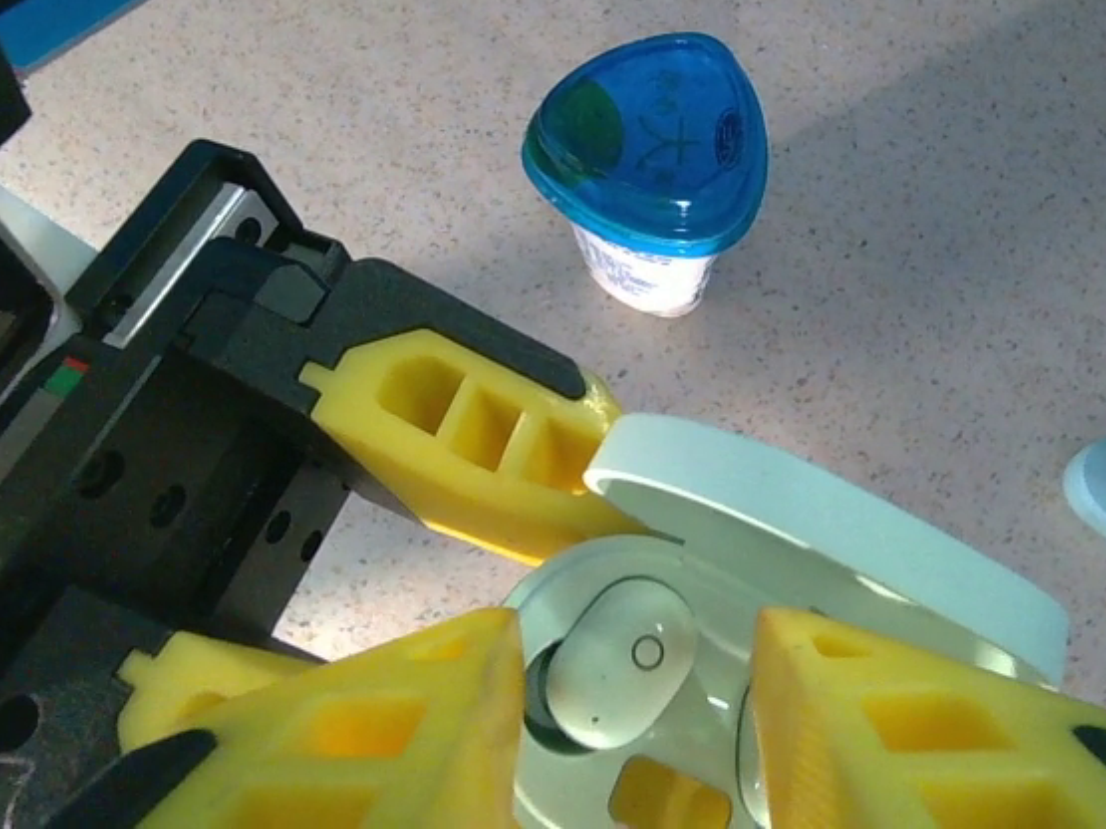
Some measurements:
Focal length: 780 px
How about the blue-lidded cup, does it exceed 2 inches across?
yes
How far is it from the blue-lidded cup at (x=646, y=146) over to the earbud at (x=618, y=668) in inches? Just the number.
10
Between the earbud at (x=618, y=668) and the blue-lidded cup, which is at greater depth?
blue-lidded cup
